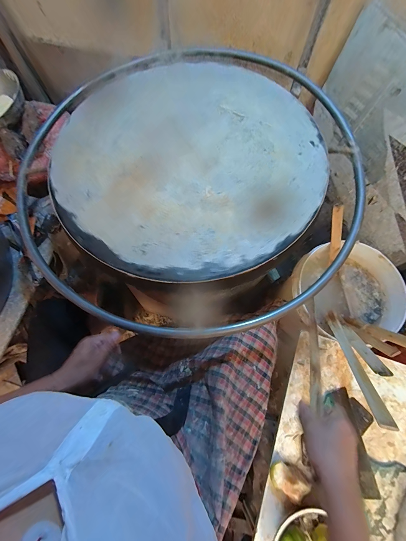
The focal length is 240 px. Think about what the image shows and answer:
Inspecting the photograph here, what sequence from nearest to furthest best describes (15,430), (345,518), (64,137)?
(15,430), (345,518), (64,137)

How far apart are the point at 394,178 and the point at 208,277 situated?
2.099 ft

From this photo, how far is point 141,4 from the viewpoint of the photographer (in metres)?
1.092

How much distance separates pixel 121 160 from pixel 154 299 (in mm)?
743

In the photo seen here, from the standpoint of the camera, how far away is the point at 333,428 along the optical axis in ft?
1.190

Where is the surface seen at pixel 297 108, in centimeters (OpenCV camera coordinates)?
(23.4, -40.3, 59.8)

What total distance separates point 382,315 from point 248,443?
0.509 m

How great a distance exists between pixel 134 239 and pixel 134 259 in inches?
1.74

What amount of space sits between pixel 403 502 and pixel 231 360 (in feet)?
1.492

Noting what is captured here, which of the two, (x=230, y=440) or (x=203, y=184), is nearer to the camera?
(x=230, y=440)

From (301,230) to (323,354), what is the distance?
0.314 meters

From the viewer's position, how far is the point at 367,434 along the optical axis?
0.535 metres

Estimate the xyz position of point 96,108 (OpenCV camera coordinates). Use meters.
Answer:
(-0.277, -0.424, 0.628)

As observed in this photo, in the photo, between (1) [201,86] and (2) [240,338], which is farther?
(1) [201,86]

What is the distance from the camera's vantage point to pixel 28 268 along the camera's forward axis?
0.697 meters

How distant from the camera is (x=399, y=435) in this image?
0.542 metres

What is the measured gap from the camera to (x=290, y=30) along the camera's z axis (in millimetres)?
713

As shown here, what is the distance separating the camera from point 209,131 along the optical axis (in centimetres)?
59.1

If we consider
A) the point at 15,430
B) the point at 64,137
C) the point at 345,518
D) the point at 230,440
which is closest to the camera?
the point at 15,430

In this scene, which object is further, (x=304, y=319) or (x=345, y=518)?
(x=304, y=319)

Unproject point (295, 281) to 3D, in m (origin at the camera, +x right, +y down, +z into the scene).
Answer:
(0.254, 0.029, 0.661)

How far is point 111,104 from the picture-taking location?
24.47 inches

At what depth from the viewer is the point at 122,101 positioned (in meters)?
0.615
